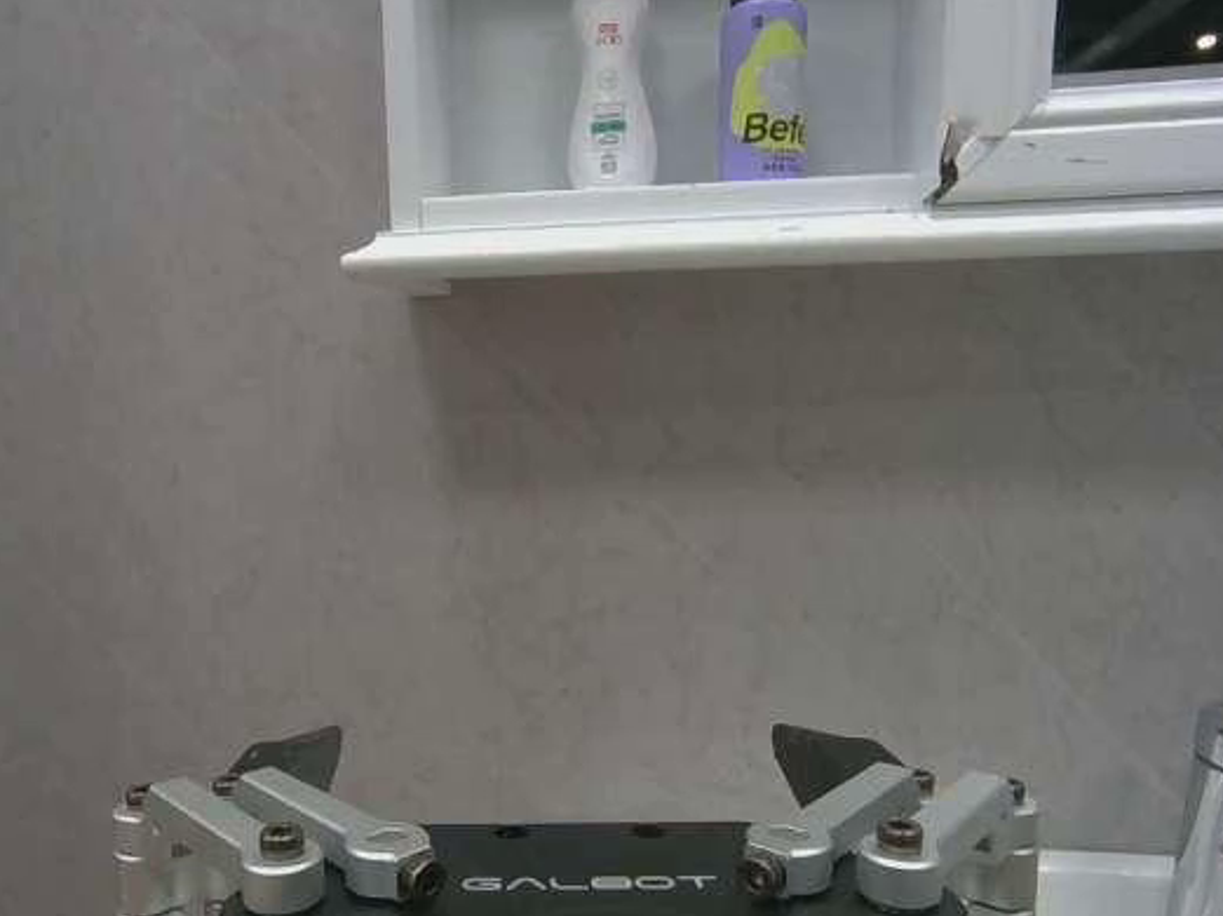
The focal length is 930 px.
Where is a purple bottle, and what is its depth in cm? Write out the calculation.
Position in the image: (771, 76)
Edge pixels: (721, 68), (801, 68)
Size in the image = 801 − 721 = 80 px
Actual size ≈ 4.1 cm
Distance from the camera = focal length × actual size ÷ size in the image = 930 × 4.1 ÷ 80 = 47.7 cm
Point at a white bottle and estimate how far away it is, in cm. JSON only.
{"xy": [613, 78], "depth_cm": 50.3}
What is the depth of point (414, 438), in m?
0.617
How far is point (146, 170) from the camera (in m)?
0.613
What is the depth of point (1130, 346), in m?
0.540
